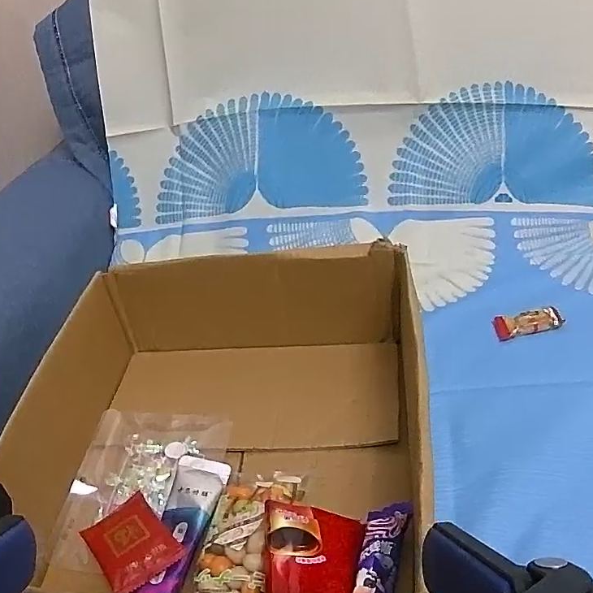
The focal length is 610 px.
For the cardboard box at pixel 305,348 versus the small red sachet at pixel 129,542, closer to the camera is the small red sachet.
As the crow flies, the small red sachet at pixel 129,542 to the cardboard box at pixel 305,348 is 0.261 m.
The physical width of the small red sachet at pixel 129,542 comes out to 0.053 m.
